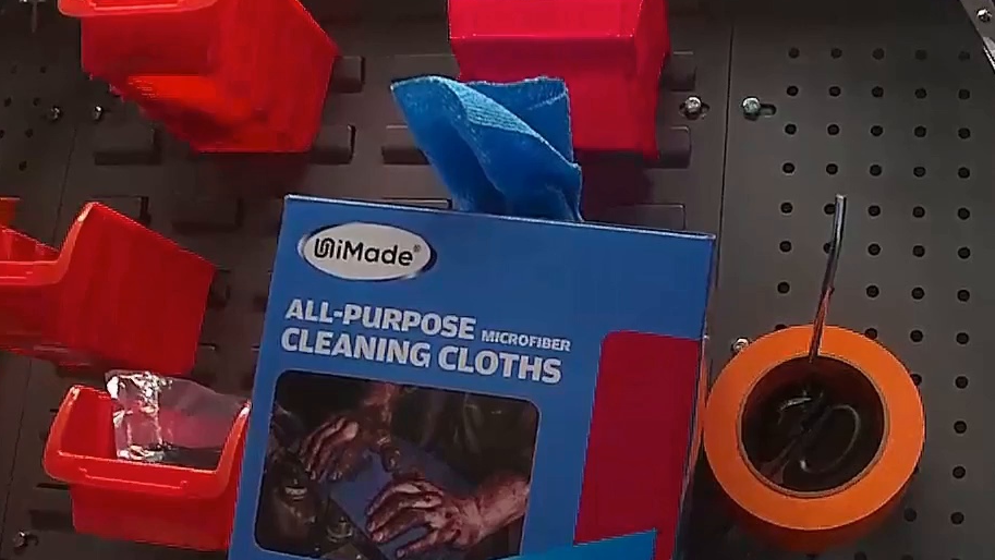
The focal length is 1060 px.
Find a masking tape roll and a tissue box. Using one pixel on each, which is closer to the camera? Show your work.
Masking tape roll: at (793, 520), depth ≈ 53.4 cm
Tissue box: at (464, 467), depth ≈ 41.4 cm
Comparison: 41.4 < 53.4
Closer to the camera: tissue box
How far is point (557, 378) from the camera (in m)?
0.412
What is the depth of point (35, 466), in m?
0.694
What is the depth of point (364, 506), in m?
0.420
